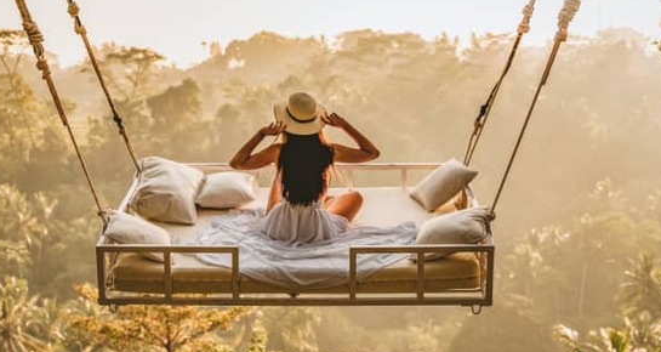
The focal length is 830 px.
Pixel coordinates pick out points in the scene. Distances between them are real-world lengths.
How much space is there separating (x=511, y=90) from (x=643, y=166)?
268 inches

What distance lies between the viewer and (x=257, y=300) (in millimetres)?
4006

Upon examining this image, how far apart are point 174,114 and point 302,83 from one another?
6.30 m

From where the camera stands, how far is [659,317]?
77.1 ft

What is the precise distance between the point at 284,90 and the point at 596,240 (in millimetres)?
13111

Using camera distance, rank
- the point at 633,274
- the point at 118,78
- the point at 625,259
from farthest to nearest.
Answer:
the point at 118,78 → the point at 625,259 → the point at 633,274

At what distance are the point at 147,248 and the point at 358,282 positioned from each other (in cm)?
103

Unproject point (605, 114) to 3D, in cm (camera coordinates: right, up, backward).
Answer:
(1339, 298, -4113)

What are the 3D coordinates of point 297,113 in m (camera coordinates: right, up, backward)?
(-0.17, 0.33, -4.36)

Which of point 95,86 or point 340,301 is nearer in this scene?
point 340,301

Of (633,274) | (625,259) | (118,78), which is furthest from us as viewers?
(118,78)

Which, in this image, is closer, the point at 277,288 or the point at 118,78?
the point at 277,288

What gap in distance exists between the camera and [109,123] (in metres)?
31.9

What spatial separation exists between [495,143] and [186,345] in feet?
85.5

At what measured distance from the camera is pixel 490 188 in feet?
117

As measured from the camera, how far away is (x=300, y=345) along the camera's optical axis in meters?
23.9

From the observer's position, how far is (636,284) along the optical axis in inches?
922

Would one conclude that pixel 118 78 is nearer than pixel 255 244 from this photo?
No

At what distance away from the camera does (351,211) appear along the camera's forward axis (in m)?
4.96

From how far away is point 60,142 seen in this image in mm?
30773

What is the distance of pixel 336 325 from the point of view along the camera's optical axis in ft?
93.0

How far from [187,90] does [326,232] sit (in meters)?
27.9

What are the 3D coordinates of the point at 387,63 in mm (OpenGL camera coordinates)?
(2644, 5218, -38876)
